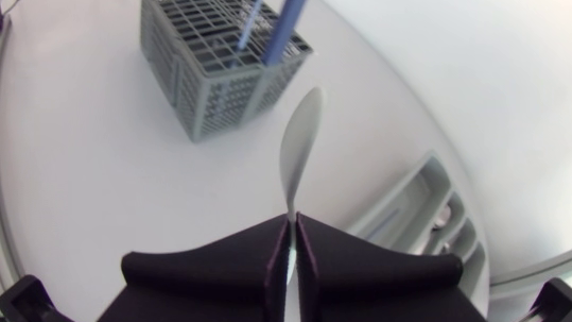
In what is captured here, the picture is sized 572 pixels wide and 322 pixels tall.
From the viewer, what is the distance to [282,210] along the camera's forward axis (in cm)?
29.5

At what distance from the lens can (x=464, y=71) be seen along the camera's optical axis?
480mm

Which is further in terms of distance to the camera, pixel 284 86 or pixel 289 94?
pixel 289 94

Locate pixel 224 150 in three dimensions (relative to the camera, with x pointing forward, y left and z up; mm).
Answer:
(298, 78, 13)

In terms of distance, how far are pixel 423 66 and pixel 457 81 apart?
4.23 inches

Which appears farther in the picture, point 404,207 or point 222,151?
point 404,207

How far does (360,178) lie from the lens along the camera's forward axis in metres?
0.372

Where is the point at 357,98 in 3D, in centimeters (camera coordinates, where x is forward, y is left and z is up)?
(46.6, -14.5, 12.8)

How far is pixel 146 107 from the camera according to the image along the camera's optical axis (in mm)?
275

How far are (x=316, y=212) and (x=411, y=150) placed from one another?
0.292 meters

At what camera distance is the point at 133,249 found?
0.204 meters

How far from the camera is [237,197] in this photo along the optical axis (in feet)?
0.916

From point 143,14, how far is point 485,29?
0.721 m

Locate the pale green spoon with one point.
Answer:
(300, 148)

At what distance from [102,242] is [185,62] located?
205mm

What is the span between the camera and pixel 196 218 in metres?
0.249

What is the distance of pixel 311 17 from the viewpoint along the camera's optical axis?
56.2 centimetres

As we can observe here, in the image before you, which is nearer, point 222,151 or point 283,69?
point 283,69
